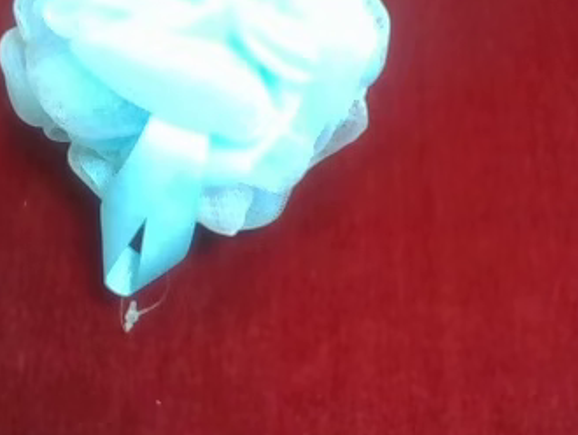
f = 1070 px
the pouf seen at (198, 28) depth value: 13.2in.
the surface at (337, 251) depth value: 15.9in.
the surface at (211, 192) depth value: 14.1in.
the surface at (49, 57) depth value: 14.0in.
